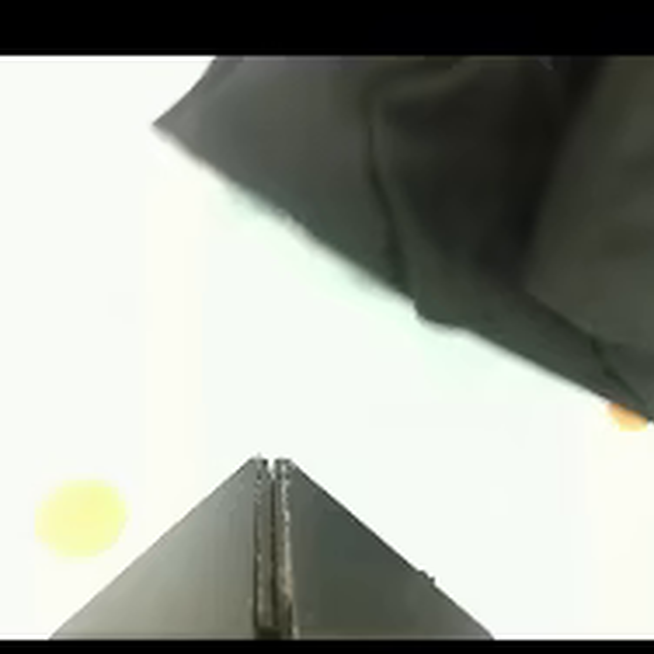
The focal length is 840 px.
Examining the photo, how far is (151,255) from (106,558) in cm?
12.4

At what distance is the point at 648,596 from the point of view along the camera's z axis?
474 millimetres

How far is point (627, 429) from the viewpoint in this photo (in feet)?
1.53

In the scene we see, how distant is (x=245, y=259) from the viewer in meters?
0.36

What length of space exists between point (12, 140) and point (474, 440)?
0.829ft

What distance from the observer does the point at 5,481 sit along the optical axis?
31.1 centimetres

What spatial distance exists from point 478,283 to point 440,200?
46 millimetres

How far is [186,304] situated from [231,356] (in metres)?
0.03

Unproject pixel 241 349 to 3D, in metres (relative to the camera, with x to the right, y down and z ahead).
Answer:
(-0.037, 0.010, 0.360)

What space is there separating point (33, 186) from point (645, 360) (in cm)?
32.5

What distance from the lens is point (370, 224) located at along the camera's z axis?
392 mm

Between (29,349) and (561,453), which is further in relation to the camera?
(561,453)

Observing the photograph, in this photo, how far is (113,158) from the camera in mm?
338

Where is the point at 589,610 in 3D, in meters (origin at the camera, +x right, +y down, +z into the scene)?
(0.142, 0.153, 0.452)

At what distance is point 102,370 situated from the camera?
331 millimetres

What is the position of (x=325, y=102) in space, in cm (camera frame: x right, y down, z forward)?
(-0.1, -10.1, 37.9)

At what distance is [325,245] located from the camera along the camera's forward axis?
15.04 inches

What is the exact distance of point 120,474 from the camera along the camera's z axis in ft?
1.09

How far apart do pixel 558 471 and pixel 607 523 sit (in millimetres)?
47

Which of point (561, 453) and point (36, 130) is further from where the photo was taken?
point (561, 453)
